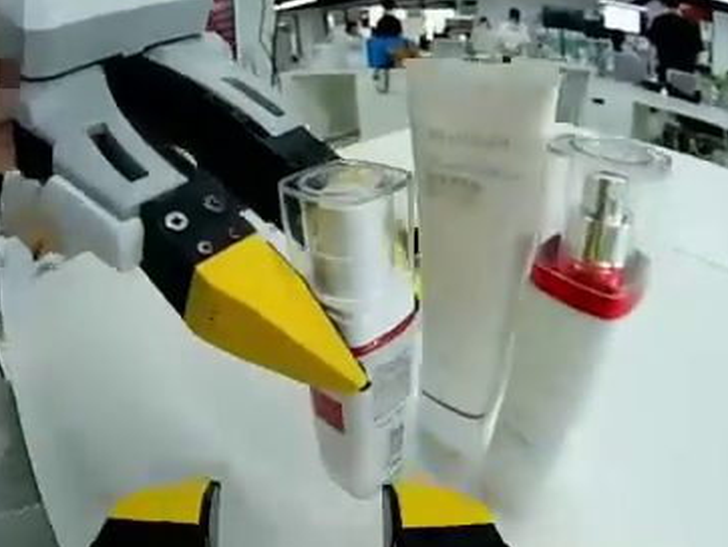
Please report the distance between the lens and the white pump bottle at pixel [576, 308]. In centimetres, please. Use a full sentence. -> From the lens, the white pump bottle at pixel [576, 308] is about 12.1 centimeters away.
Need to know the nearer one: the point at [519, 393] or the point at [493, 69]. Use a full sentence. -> When the point at [519, 393] and the point at [493, 69] are compared by distance to the camera, the closer is the point at [493, 69].
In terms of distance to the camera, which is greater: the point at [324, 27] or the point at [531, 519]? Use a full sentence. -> Of the point at [324, 27] and the point at [531, 519], the more distant from the viewpoint is the point at [324, 27].
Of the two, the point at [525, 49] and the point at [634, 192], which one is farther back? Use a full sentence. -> Out of the point at [525, 49] and the point at [634, 192], the one further from the camera is the point at [525, 49].
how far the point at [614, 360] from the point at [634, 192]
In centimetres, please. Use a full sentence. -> distance from the point at [614, 360] to the point at [634, 192] is roughly 20.5 centimeters
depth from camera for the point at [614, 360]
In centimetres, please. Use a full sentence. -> From the viewpoint of this photo, the point at [614, 360] is 26.2 centimeters away.
